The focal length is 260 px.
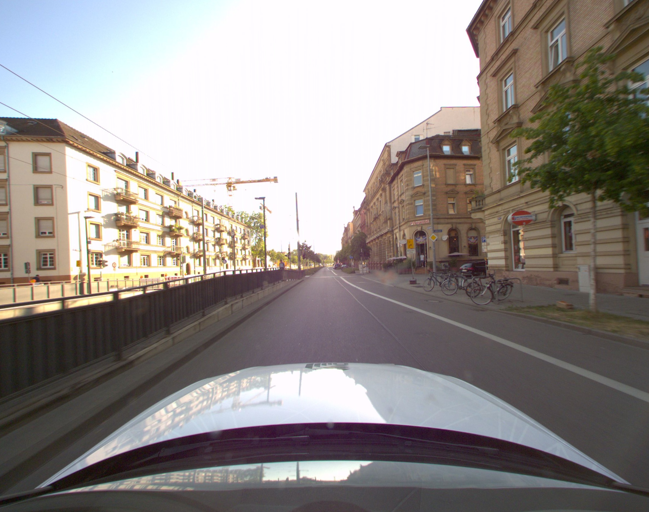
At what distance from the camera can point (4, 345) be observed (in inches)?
93.0

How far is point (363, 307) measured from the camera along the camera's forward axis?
357 inches

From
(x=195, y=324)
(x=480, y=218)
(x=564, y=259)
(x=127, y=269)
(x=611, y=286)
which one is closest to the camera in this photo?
(x=195, y=324)

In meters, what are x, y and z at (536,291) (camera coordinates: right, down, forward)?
(8.61, 1.45, 10.71)

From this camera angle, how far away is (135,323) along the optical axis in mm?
3975

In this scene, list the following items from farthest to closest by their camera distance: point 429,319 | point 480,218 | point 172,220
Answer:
point 172,220
point 480,218
point 429,319

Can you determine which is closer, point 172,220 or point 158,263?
point 158,263

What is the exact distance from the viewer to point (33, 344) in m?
2.60

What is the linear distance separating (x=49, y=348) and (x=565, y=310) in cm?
1048

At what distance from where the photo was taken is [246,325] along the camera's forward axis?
6.61 meters

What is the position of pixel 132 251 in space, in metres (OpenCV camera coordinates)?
(-25.24, -0.53, 34.54)

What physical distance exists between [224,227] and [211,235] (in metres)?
8.64

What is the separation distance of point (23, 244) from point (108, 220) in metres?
7.33

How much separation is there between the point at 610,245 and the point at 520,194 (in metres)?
4.82

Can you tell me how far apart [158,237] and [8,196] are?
1604 cm

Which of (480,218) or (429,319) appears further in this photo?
(480,218)

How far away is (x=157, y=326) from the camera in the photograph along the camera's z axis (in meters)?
4.47

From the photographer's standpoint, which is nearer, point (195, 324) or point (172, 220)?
point (195, 324)

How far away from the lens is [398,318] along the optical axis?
724 cm

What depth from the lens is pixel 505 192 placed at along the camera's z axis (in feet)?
48.3

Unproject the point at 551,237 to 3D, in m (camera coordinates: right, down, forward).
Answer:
(10.10, -0.79, 11.84)

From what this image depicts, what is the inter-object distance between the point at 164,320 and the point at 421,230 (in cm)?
3020

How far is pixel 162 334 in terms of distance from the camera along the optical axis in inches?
184
